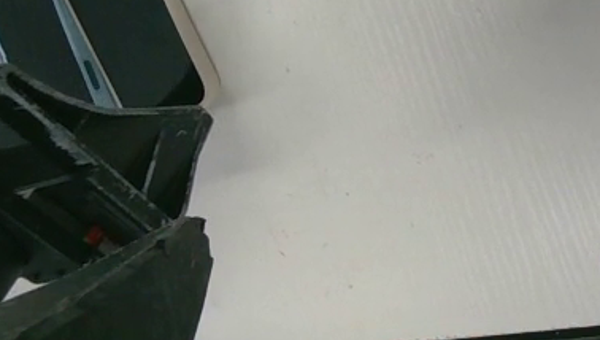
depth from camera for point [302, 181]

Somewhere near 0.405 meters.

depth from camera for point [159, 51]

Somewhere near 0.414 meters.

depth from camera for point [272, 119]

Somewhere near 0.402 meters.

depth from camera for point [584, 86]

Somewhere near 0.292 meters.

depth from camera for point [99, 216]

Somewhere near 0.315 meters.

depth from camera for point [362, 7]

Somewhere near 0.342 meters.

